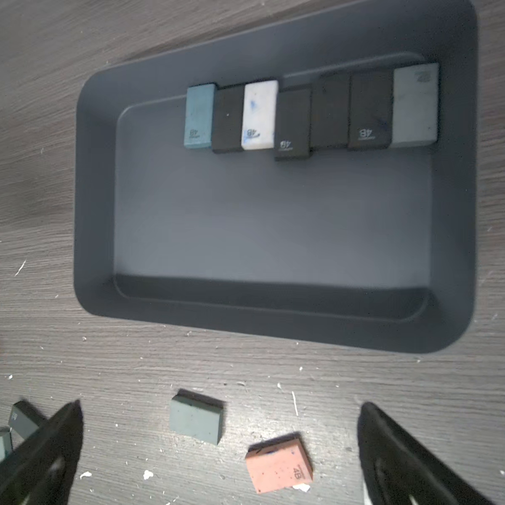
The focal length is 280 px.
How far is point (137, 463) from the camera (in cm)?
26.5
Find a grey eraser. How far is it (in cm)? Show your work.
Position in the image: (195, 418)
Edges: (170, 411), (221, 427)
Size in pixels = sqrt((221 - 170)**2 + (427 - 411)**2) = 53 px
Actual size ~ 4.5 cm
Distance = focal length * actual size / size in pixels = 280 * 4.5 / 53 = 23.8 cm
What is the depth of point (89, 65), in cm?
28.9
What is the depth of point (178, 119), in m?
0.25
